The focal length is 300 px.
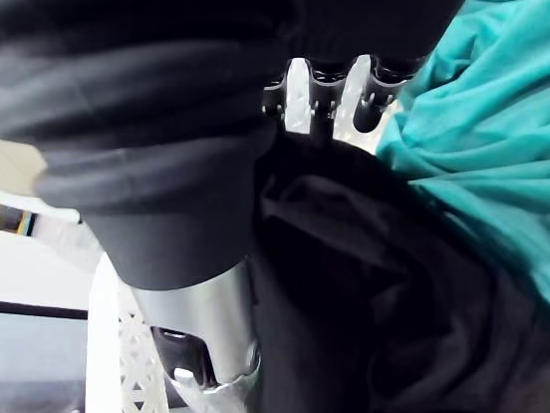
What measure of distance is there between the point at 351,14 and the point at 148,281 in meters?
0.072

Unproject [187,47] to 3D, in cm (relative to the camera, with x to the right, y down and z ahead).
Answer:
(-1.2, -2.3, 4.3)

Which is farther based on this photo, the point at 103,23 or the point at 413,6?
the point at 413,6

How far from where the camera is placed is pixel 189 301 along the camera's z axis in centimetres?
6.3

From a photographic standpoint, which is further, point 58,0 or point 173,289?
point 173,289

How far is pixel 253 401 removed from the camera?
0.081 m

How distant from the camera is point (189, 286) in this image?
0.061 meters

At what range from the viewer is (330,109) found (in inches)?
5.69

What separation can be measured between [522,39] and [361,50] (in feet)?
0.311

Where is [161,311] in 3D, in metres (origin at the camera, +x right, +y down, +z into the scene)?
(-0.024, 0.022, 0.064)

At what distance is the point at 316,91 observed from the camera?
13.9cm

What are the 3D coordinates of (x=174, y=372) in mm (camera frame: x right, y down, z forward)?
(-24, 41, 73)

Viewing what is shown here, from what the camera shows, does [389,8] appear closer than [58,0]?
No

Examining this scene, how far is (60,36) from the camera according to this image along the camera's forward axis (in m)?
0.038

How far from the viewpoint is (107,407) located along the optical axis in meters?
0.145

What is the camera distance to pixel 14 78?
1.66 inches

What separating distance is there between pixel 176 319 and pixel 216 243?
20mm

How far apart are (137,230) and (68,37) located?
0.101 feet

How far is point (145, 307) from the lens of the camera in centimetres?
6.6

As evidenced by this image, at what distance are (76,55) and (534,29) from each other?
162 mm
